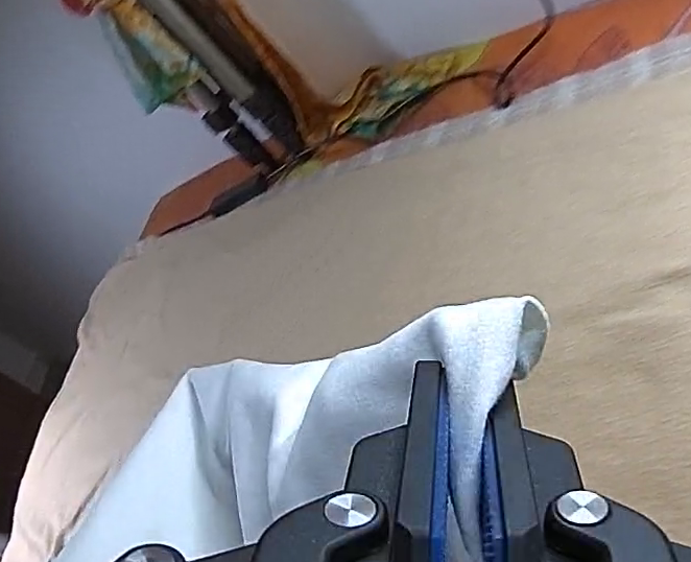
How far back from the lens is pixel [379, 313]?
36.4 cm
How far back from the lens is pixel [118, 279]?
69.6 cm
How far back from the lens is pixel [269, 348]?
42.0 cm
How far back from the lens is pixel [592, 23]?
37.7 cm
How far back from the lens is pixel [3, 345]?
172.6 cm
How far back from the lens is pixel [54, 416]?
63.8 cm
